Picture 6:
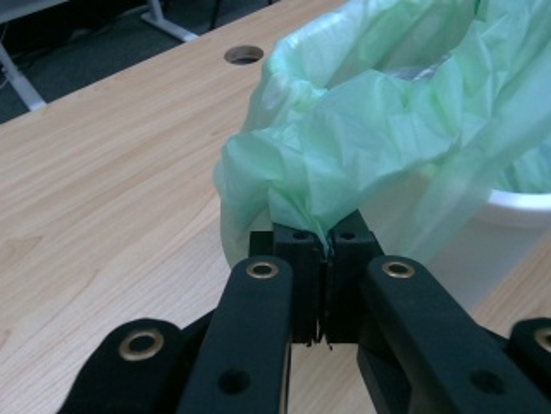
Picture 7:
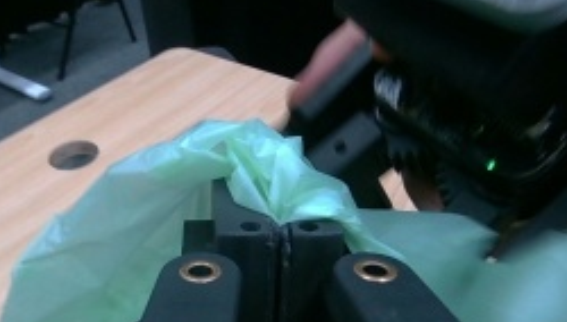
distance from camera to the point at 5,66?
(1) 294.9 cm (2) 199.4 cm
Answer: 2
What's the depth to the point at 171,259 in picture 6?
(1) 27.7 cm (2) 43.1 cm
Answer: 1
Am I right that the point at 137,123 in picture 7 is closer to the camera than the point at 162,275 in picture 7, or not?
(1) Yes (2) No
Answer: 2
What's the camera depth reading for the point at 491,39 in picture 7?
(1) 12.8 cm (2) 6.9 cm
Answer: 1
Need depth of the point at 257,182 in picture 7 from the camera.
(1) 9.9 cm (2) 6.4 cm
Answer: 1
